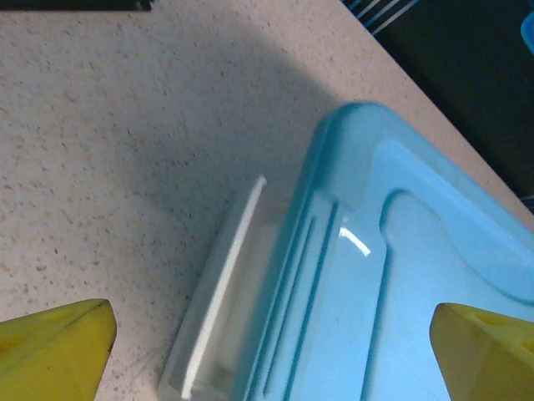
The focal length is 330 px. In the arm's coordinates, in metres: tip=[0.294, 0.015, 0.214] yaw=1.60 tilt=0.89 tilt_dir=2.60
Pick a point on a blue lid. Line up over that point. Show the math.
Blue lid: pixel (390, 236)
Going straight down, the gripper lands at: (131, 292)
Gap right in the picture ≈ 0.086 m
Gap up in the picture ≈ 0.033 m
Picture right, in the arm's axes = (cos(yaw), sin(yaw)) = (cos(1.60), sin(1.60)) = (-0.029, 1.000)
Picture up, in the arm's axes = (-sin(yaw), cos(yaw)) = (-1.000, -0.029)
Move = gap right × picture right + gap up × picture up = 0.086 × (-0.029, 1.000) + 0.033 × (-1.000, -0.029) = (-0.035, 0.085) m
Target = tip + move = (0.294, 0.015) + (-0.035, 0.085) = (0.259, 0.100) m
Length of the move = √((-0.035)² + 0.085²) = 0.092 m
Lined up already (within 0.02 m)? 0.092 ≥ 0.02, so no
